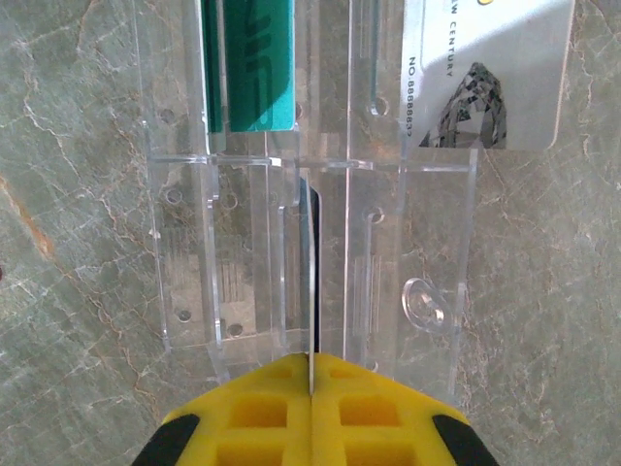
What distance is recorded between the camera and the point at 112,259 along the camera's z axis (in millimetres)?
181

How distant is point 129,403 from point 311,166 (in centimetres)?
15.7

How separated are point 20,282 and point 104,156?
70mm

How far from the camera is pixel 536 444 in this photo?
0.290m

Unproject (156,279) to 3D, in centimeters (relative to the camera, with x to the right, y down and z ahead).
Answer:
(-7.8, 2.4, 18.8)

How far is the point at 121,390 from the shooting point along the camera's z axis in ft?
0.644

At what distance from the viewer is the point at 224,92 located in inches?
6.21

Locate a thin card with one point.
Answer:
(311,291)

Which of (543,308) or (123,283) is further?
(543,308)

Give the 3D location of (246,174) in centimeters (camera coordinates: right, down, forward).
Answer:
(-3.3, -2.7, 18.7)

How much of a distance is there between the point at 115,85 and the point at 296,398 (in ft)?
0.518

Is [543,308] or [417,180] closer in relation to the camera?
[417,180]

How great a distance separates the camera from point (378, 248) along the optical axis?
0.708 feet

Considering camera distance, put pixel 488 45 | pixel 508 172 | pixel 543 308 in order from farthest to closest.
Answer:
pixel 543 308, pixel 508 172, pixel 488 45

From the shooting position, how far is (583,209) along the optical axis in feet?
0.817

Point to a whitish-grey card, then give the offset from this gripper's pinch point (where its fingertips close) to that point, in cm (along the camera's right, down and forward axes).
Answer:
(485, 78), offset (4.4, -7.5, 0.5)

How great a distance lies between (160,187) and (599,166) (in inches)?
10.50

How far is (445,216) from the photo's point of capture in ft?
0.731

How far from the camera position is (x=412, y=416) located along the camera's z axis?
6.3cm
